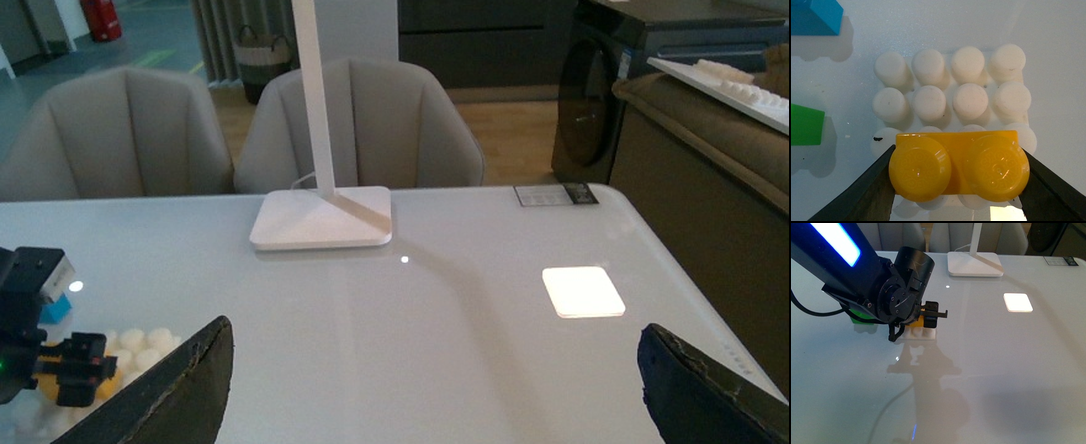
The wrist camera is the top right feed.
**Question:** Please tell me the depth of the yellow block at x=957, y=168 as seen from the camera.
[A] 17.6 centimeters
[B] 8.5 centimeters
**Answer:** B

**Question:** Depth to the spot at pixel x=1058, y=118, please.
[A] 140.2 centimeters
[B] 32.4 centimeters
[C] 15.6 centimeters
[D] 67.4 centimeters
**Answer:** C

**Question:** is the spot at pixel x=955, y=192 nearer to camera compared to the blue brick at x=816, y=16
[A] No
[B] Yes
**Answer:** B

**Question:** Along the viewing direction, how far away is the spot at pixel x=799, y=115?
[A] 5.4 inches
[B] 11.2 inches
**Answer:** A

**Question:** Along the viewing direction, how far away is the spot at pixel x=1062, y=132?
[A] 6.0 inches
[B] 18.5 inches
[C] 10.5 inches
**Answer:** A

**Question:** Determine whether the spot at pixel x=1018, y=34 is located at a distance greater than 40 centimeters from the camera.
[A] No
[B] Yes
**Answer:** A

